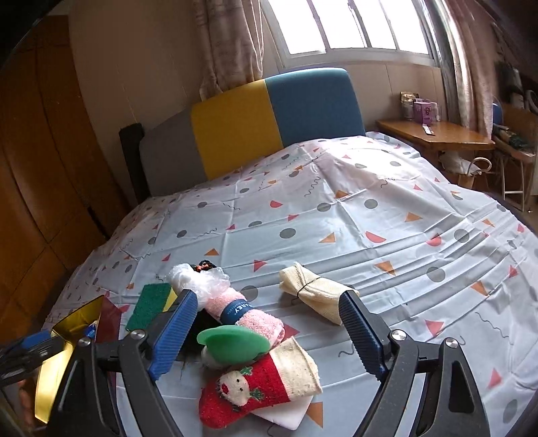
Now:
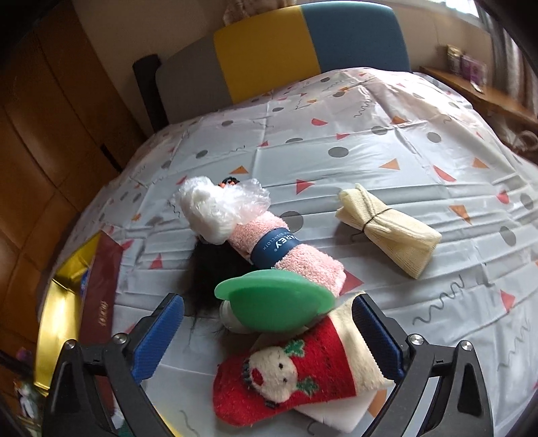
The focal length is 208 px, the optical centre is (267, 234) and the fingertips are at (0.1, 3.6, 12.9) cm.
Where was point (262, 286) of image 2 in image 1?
[228, 334]
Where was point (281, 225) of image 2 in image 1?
[240, 297]
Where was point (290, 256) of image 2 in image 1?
[244, 317]
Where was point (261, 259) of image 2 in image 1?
[226, 320]
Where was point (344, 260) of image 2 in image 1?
[285, 317]
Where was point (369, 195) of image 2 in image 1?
[302, 270]
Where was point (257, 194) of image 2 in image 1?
[221, 279]
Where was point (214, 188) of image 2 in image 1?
[193, 273]
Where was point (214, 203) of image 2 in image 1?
[194, 285]
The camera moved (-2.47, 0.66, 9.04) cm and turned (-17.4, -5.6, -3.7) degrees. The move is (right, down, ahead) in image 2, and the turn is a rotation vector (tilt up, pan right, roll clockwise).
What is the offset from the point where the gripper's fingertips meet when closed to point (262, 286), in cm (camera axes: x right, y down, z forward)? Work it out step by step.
In image 1: (228, 334)
Lens distortion: too large to triangulate
Depth ≈ 10.8 cm
Right of the camera = (x − centre x) × depth / focal length = (262 − 267) × 10.8 / 208 = -0.3 cm
Down from the camera = (y − centre y) × depth / focal length = (286 − 234) × 10.8 / 208 = 2.7 cm
From the fingertips = (right, down, depth) − fingertips = (-0.3, 2.7, 10.8) − (0.1, 3.6, 12.9) = (-0.4, -0.9, -2.1) cm
Between the fingers? maybe
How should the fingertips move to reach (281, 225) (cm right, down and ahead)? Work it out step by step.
In image 1: (240, 297)
Lens distortion: too large to triangulate
Depth ≈ 18.1 cm
Right of the camera = (x − centre x) × depth / focal length = (281 − 267) × 18.1 / 208 = 1.2 cm
Down from the camera = (y − centre y) × depth / focal length = (225 − 234) × 18.1 / 208 = -0.8 cm
From the fingertips = (right, down, depth) − fingertips = (1.2, -0.8, 18.1) − (0.1, 3.6, 12.9) = (1.1, -4.4, 5.2) cm
Between the fingers? no
